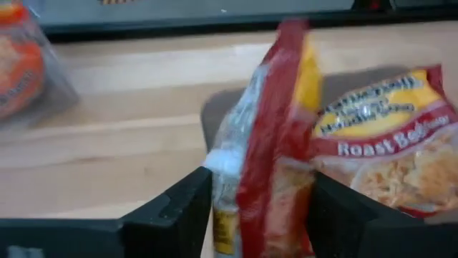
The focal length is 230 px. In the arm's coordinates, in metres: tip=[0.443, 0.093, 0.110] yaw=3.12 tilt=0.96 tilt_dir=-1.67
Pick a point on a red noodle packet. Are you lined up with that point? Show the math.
Red noodle packet: at (265, 136)
Where the gripper would land if lowered vertically: (252, 171)
Offset right in the picture ≈ -0.001 m
Offset up in the picture ≈ 0.000 m
Picture right, in the arm's axes = (cos(yaw), sin(yaw)) = (cos(3.12), sin(3.12)) = (-1.000, 0.022)
Picture up, in the arm's axes = (-sin(yaw), cos(yaw)) = (-0.022, -1.000)
Move = offset right × picture right + offset up × picture up = -0.001 × (-1.000, 0.022) + 0.000 × (-0.022, -1.000) = (0.001, 0.000) m
New position = tip + move = (0.443, 0.093) + (0.001, 0.000) = (0.444, 0.093) m
Distance to move = √(0.001² + 0.000²) = 0.001 m
Lined up (within 0.02 m)? 0.001 < 0.02, so yes
